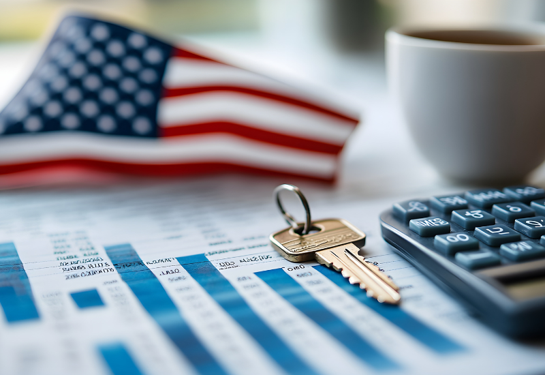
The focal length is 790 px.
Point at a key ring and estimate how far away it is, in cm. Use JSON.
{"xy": [287, 215], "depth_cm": 23.4}
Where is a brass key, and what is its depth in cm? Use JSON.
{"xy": [332, 249], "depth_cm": 21.7}
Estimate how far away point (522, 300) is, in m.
0.178
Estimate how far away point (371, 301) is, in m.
0.196
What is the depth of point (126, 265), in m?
0.215
